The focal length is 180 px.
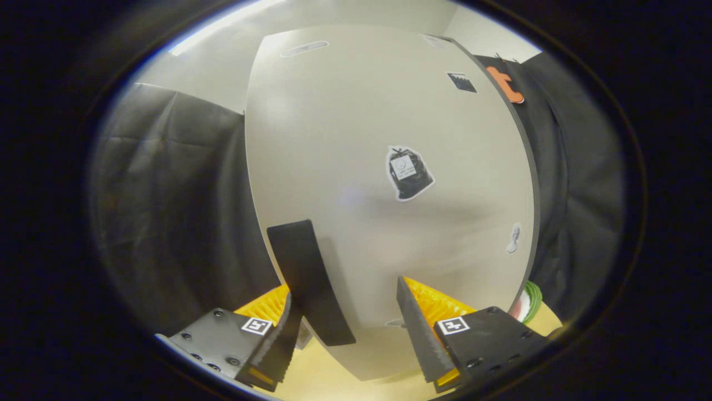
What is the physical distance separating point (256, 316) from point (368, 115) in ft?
0.67

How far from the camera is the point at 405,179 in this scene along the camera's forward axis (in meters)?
0.15

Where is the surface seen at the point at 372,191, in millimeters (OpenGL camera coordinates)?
(10, 16, -153)

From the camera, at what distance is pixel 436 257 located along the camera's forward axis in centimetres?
15.6

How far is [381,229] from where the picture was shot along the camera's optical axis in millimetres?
153

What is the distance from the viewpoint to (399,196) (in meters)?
0.15

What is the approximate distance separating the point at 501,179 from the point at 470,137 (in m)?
0.07

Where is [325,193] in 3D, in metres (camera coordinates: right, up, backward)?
(-0.029, 0.014, -0.150)

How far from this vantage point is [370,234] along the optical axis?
152 millimetres

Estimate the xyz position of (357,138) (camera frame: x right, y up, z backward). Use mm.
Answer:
(-3, 71, -153)

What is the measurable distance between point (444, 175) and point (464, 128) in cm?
7.6

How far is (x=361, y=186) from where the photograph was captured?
15.2cm

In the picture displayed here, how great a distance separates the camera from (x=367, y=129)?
153mm

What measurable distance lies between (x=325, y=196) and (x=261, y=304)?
10.9cm

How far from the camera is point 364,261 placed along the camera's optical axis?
0.15 m

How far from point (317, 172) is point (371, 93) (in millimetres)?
112

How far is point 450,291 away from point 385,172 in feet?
0.51

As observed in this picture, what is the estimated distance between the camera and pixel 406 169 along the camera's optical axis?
155 millimetres
